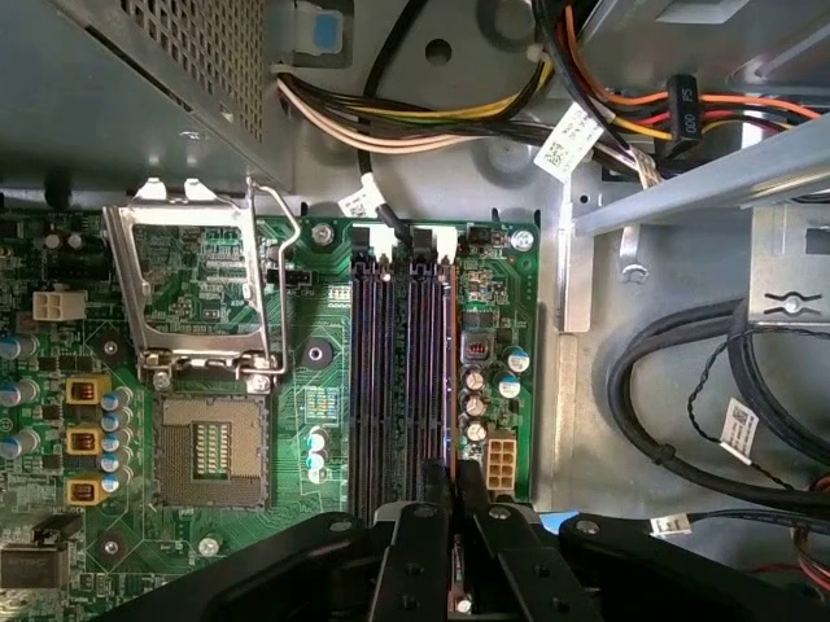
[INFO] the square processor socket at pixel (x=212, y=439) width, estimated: 0.04 m
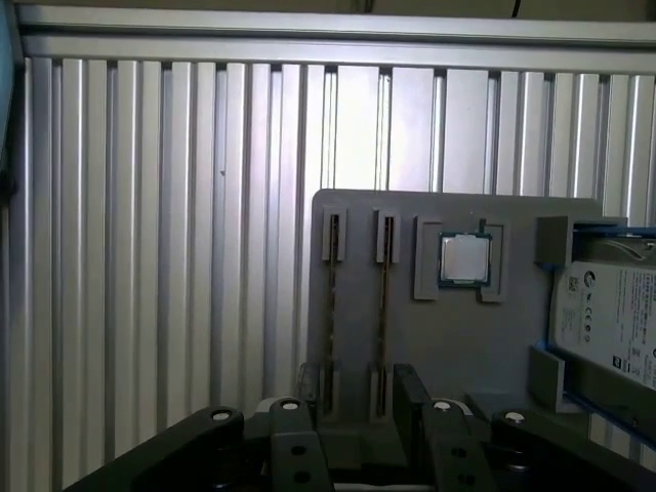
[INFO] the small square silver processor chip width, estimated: 0.03 m
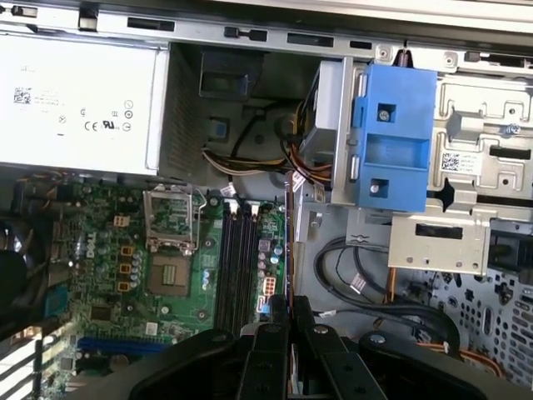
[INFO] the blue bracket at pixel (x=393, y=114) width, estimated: 0.04 m
